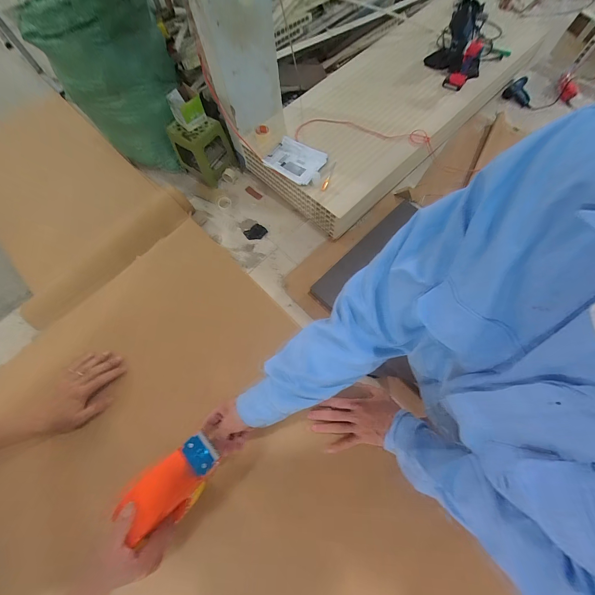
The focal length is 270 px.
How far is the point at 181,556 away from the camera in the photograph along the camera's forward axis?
484 millimetres

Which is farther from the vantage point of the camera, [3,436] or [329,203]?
[329,203]

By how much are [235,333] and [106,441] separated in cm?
35.5

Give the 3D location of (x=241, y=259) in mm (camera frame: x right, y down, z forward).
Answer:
(-332, -226, 1606)

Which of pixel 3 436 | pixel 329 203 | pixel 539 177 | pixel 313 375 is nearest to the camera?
pixel 539 177

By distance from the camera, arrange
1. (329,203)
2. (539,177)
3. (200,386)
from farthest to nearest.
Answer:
(329,203) > (200,386) > (539,177)

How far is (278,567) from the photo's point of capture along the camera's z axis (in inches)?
19.44

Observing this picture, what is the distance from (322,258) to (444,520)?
1316 millimetres

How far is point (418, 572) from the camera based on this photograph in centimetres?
46.0

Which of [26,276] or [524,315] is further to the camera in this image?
[26,276]

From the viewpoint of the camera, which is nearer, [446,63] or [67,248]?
[67,248]

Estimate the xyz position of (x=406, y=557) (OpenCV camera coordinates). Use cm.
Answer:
(19.1, 45.3, 46.8)

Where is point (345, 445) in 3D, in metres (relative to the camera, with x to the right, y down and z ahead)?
(0.092, 0.286, 0.519)

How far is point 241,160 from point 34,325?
1498 mm

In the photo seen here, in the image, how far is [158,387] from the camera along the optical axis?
2.157 feet

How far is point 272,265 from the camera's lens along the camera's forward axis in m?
1.60

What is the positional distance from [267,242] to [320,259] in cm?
34.2

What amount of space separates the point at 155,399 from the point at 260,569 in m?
0.41

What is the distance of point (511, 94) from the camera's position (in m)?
2.00

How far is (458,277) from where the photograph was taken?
27.4 cm

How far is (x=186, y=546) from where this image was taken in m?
0.49

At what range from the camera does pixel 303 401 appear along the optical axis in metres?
0.45

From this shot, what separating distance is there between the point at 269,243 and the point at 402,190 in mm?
964
